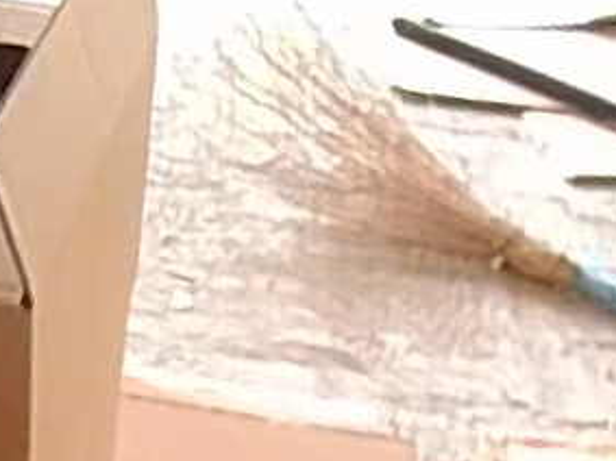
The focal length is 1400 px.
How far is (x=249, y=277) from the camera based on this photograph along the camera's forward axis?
250.8 centimetres

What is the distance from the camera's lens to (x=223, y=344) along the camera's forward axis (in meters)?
2.35

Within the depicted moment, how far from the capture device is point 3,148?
1.567ft

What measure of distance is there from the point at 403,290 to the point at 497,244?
0.20 metres

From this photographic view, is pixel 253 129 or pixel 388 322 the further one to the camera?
pixel 253 129

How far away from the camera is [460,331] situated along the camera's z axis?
247.8 cm

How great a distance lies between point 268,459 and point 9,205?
1.521ft

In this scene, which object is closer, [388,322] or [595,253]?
[388,322]

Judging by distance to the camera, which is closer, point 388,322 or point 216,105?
point 388,322

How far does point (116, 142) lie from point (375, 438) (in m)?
0.39

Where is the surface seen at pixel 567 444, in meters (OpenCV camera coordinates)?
(0.172, 0.144, 0.998)

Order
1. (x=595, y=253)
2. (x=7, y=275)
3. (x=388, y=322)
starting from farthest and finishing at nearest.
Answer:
(x=595, y=253) → (x=388, y=322) → (x=7, y=275)

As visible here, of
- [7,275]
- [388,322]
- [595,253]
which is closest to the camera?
[7,275]

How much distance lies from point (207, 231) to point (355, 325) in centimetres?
36.2

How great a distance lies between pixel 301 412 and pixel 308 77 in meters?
1.92

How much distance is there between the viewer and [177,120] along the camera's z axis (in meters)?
2.92

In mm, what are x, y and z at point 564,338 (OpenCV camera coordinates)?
(434, 183, 2524)

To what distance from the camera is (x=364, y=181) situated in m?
2.75

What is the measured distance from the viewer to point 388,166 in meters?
2.76

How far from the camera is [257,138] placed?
8.947 feet

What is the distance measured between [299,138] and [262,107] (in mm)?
100

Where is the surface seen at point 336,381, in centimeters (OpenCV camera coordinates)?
(4.2, 24.1, 229.4)

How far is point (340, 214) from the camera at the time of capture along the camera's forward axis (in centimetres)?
272.0
